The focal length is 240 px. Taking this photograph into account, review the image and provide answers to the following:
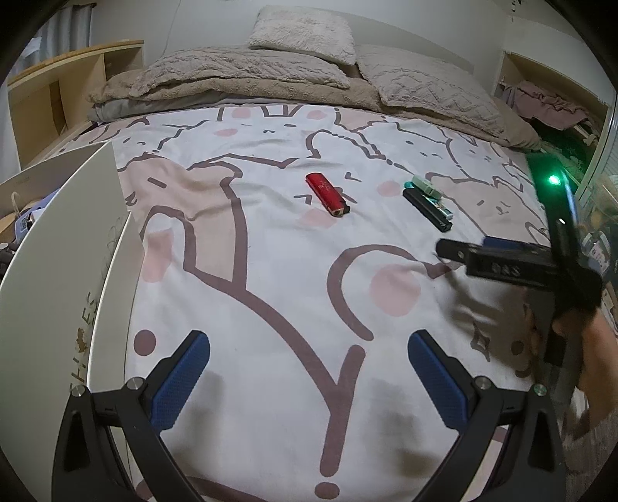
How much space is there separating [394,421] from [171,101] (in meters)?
0.792

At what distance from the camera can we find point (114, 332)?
115 millimetres

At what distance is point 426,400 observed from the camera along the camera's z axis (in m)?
0.125

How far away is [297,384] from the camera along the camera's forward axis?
13.1 cm

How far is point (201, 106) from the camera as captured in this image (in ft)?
1.683

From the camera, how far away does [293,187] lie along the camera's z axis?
26.9 centimetres

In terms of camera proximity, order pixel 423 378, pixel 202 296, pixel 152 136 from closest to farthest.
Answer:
pixel 423 378, pixel 202 296, pixel 152 136

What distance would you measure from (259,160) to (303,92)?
0.423 m

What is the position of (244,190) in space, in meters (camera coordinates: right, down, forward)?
(-0.071, -0.086, 0.256)

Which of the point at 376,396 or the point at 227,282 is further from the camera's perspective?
the point at 227,282

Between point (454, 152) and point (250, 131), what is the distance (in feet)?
1.548

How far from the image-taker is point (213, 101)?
1.691 feet

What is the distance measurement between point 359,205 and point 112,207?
23.8cm

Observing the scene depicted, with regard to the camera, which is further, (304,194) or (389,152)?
(389,152)

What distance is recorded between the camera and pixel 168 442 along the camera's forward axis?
9.4 cm

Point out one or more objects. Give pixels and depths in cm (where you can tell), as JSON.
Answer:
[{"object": "white box", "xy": [58, 270]}, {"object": "folded beige blanket", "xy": [231, 83], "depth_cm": 49.1}]

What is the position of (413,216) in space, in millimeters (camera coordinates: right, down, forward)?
(124, -56, 254)

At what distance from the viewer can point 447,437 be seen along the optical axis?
4.15 inches
